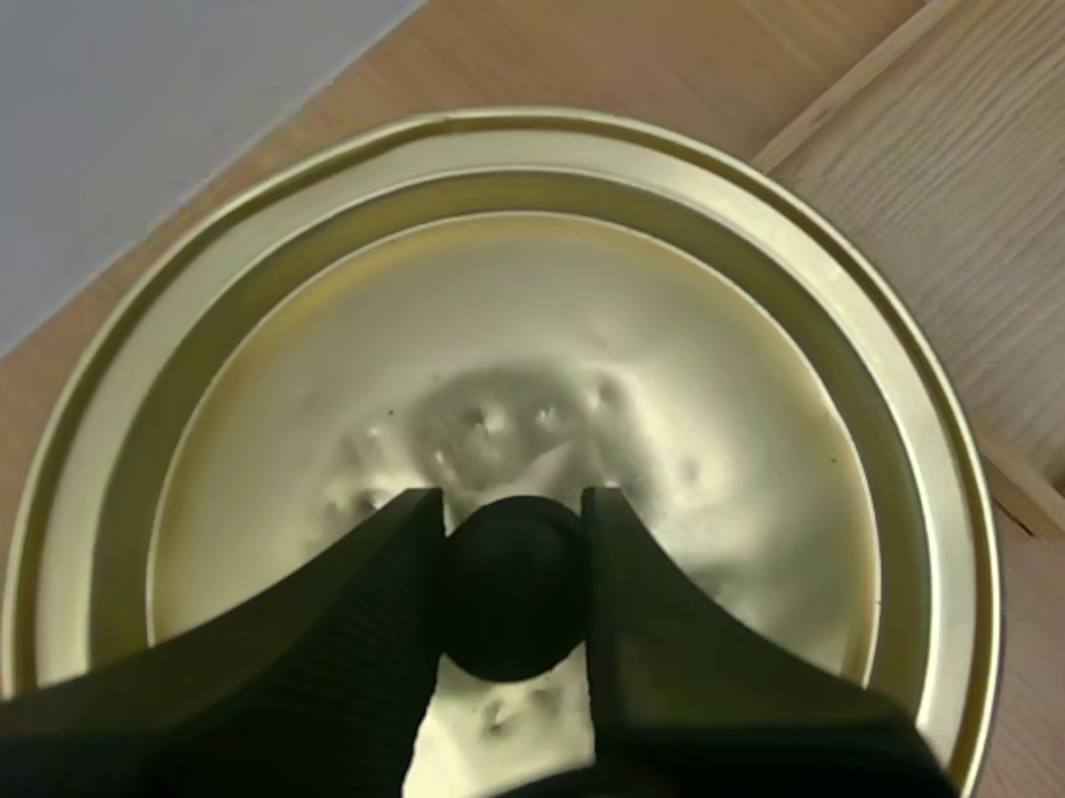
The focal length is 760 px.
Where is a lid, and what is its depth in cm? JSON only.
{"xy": [485, 305], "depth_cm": 15.8}
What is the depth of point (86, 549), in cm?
13.6
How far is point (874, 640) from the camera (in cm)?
14.5
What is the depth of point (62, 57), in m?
0.319
